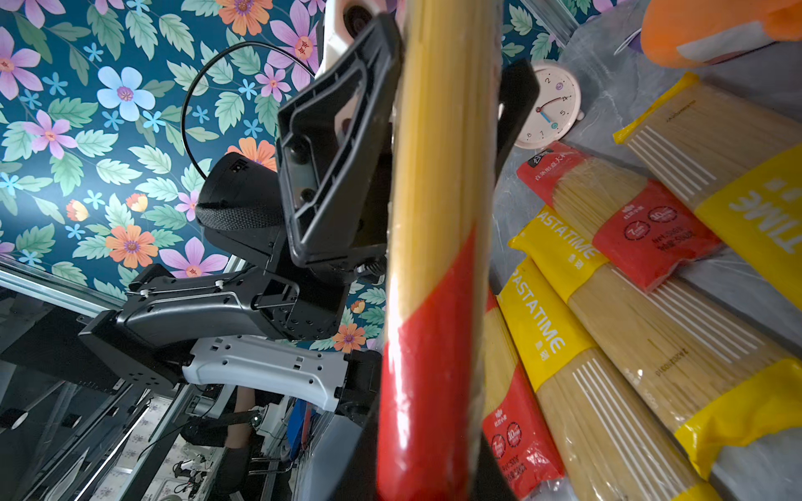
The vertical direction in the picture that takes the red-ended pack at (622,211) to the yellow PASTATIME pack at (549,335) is down.
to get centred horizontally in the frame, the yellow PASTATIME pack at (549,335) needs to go left.
